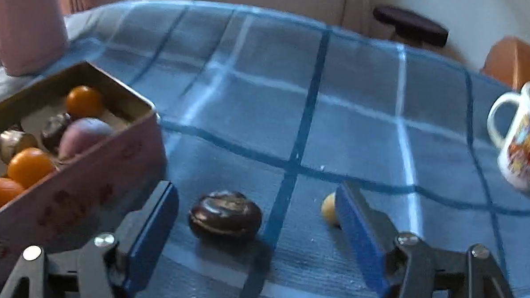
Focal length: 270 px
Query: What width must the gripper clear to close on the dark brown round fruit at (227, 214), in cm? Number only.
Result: 4
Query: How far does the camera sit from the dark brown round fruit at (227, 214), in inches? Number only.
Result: 6
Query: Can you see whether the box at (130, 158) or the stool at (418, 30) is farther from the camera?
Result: stool
